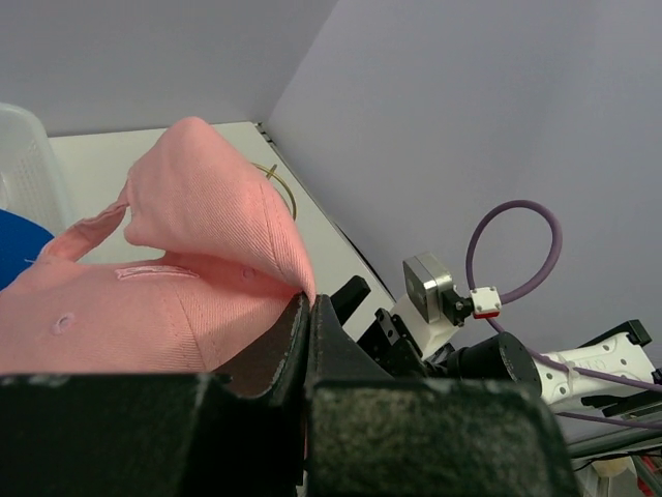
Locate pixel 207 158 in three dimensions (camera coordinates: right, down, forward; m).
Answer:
(-0.047, -0.037, 0.159)

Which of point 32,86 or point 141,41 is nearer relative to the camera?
point 32,86

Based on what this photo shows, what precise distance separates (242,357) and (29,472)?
0.058 meters

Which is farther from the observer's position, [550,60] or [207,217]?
[550,60]

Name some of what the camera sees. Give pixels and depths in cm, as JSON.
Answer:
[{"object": "pink cap", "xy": [191, 233], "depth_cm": 15.8}]

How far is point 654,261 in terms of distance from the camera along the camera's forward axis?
67.7 cm

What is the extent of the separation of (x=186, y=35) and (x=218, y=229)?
68.4cm

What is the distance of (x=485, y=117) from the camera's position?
76.7 cm

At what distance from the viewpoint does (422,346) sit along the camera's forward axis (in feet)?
1.040

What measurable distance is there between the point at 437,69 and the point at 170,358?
2.621 ft

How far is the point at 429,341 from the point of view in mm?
313

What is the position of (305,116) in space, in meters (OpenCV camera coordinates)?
(-0.058, -0.341, 1.017)

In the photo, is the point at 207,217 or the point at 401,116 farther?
the point at 401,116

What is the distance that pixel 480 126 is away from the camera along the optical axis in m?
0.779

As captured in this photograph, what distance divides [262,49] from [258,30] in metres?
0.055

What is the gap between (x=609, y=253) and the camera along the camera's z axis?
28.02 inches

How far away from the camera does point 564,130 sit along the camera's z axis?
0.697 meters

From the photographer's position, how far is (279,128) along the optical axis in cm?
107.8
